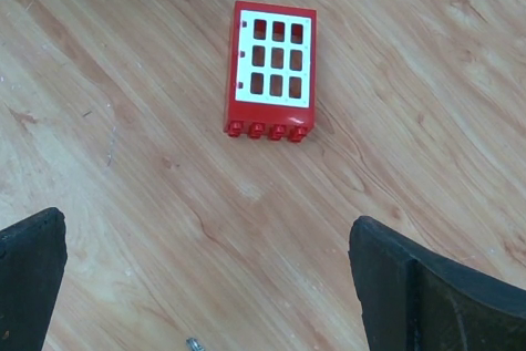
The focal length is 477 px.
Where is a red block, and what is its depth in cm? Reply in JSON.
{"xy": [270, 70], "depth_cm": 34.9}
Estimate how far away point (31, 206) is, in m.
0.34
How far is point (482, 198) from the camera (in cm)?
38.3
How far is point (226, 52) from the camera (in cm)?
38.4
